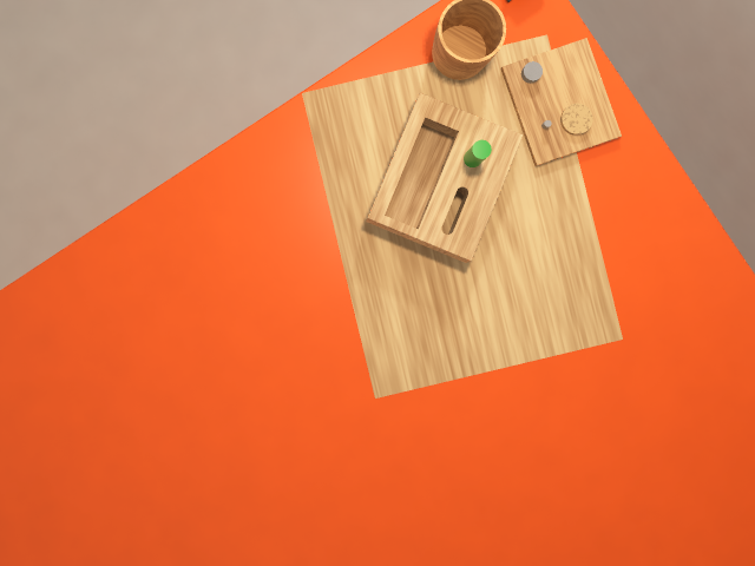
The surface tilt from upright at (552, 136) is 90 deg.
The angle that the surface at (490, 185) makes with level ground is 0 deg.
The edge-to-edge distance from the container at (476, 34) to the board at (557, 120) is 1.8 centimeters.
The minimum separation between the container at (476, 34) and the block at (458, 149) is 3.6 centimeters.
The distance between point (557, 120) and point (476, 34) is 13.5 centimeters.
